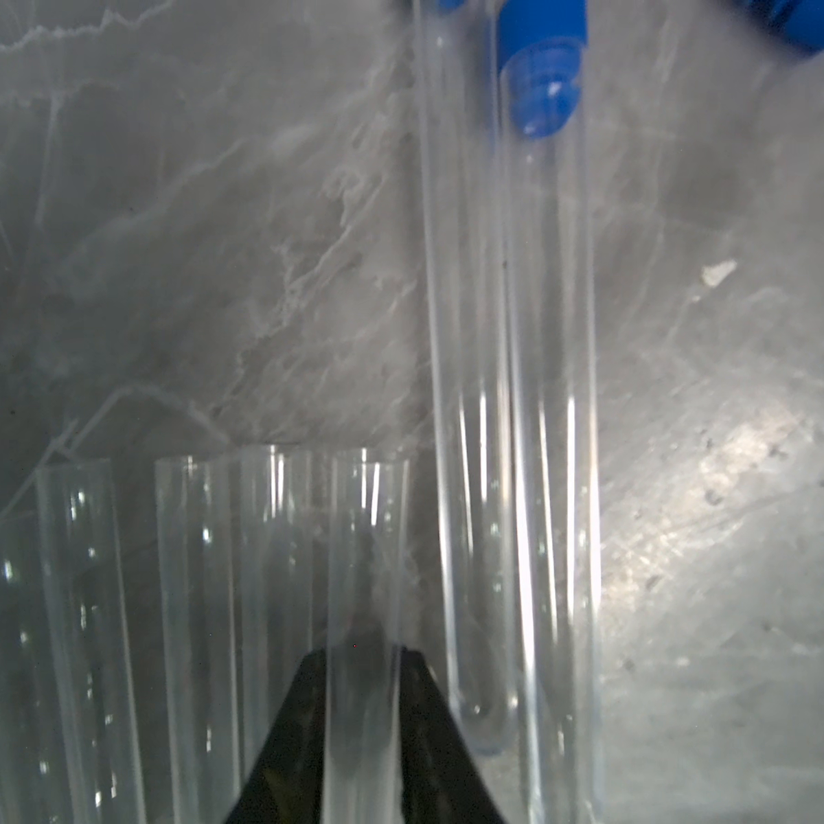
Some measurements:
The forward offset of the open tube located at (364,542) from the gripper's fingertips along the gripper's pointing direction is 1.8 centimetres.
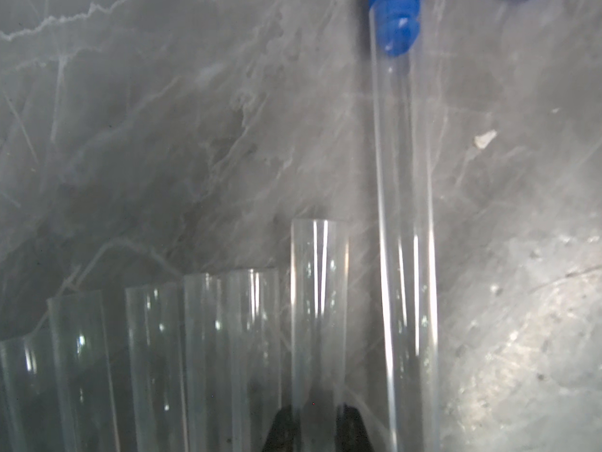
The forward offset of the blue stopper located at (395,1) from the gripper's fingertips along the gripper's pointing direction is 5.0 centimetres.
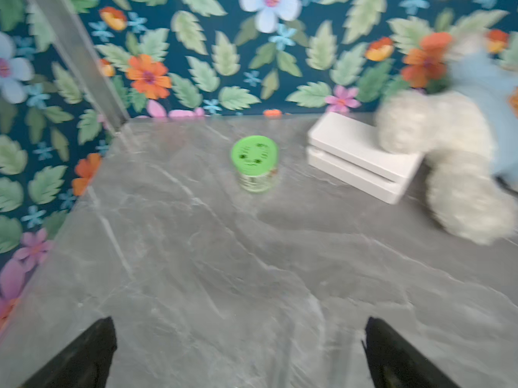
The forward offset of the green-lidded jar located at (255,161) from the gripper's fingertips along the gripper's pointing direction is 27.9 centimetres.
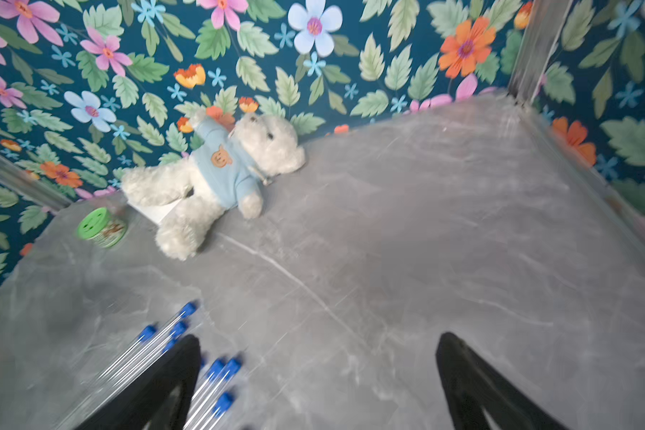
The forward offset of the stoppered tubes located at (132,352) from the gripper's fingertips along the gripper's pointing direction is 16.7 centimetres.
